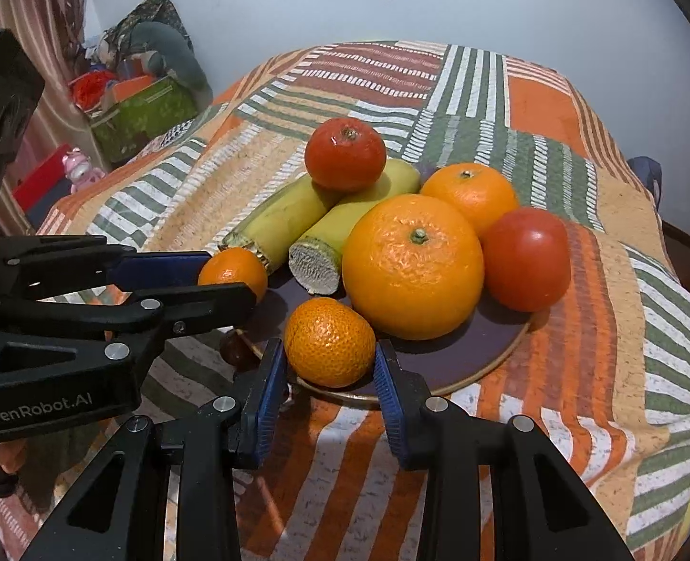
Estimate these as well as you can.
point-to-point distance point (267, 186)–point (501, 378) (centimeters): 22.8
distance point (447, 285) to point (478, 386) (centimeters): 4.9
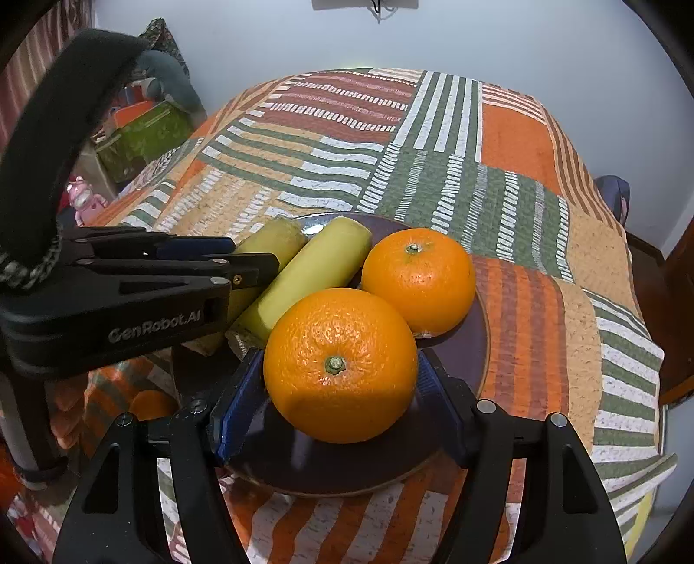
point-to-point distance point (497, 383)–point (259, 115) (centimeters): 38.6
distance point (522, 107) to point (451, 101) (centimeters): 13.9
